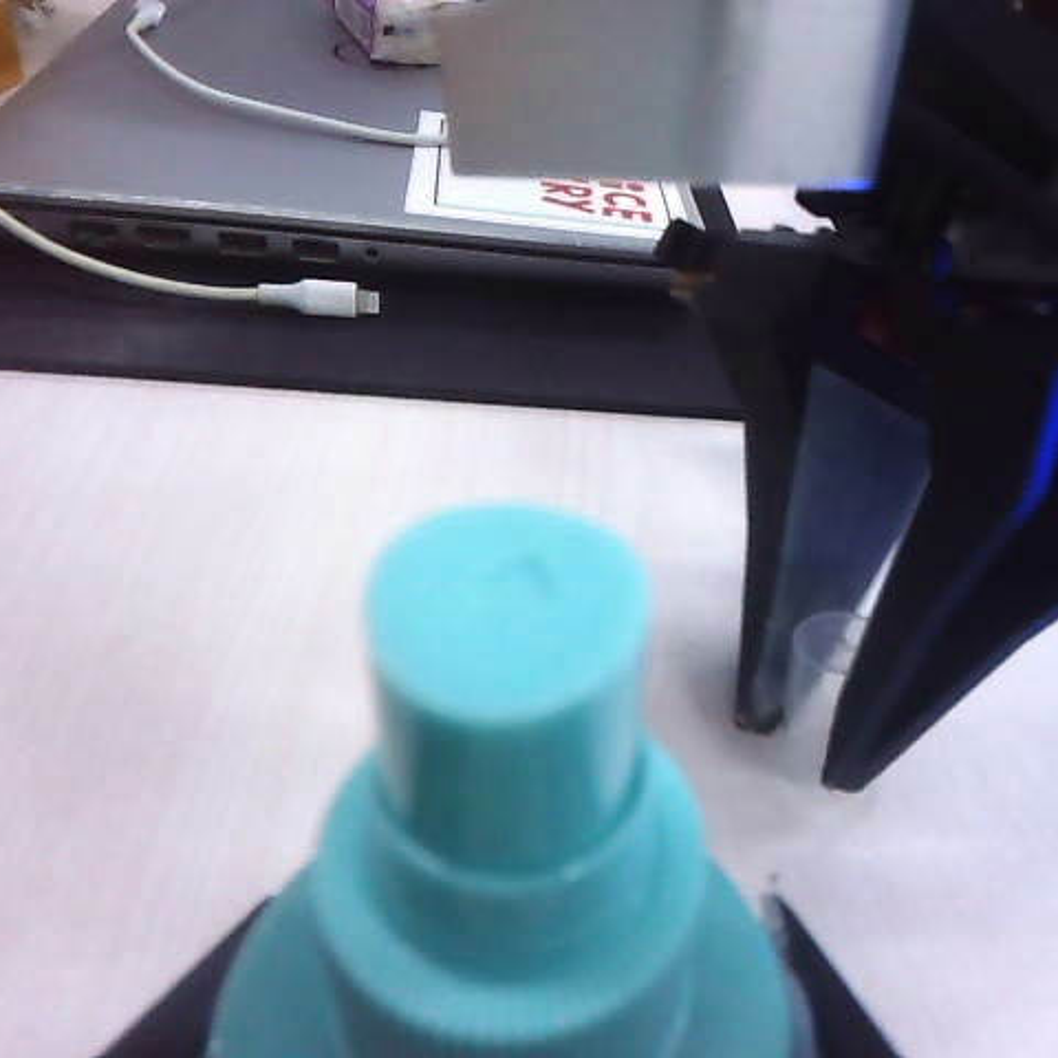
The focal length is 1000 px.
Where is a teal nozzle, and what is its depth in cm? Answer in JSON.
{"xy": [508, 893], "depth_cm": 6.7}
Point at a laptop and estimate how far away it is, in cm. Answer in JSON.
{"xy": [102, 153], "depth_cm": 29.8}
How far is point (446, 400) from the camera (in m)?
0.266
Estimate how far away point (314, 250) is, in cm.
29.4
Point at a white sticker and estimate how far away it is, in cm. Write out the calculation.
Position in the image: (635, 210)
Endpoints: (410, 178), (686, 213)
Apparent size = sqrt((686 - 410)^2 + (213 - 178)^2) = 278 px
Real size: about 8.9 cm
Distance = focal length * real size / apparent size = 1000 * 8.9 / 278 = 32.0 cm
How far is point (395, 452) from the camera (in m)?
0.245
